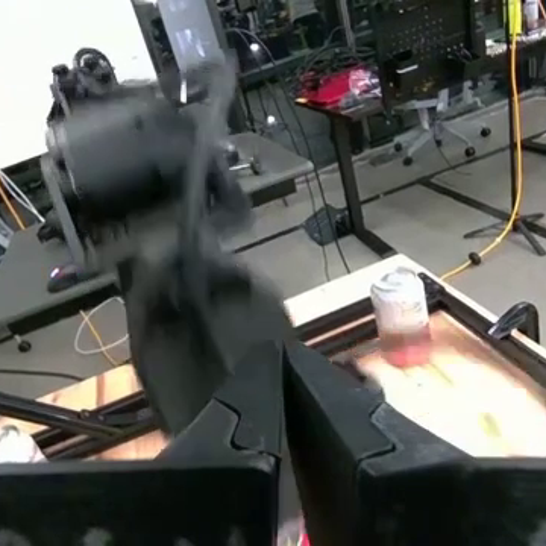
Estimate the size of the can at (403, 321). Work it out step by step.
Physical size ~ 12.8 cm
Opposite edges: (394, 271), (411, 365)
Size in pixels = sqrt((411 - 394)**2 + (365 - 271)**2) = 96 px
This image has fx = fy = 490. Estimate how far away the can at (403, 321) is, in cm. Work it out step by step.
Distance from the camera = focal length * physical size / size in pixels = 490 * 12.8 / 96 = 65.3 cm
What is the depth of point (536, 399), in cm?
54.5
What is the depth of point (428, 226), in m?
2.74
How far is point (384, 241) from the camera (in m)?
2.66
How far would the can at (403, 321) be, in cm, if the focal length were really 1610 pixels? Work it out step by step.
Distance from the camera = focal length * physical size / size in pixels = 1610 * 12.8 / 96 = 214.7 cm
